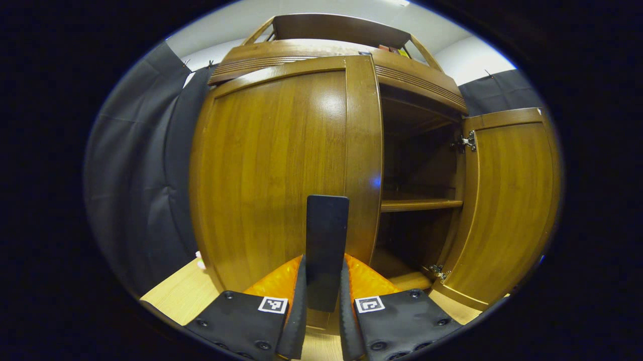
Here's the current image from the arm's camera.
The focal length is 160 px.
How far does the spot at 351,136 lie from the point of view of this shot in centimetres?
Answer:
14.4 cm.
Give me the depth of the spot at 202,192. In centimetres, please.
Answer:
19.1 cm.
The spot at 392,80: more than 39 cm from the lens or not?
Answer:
No.
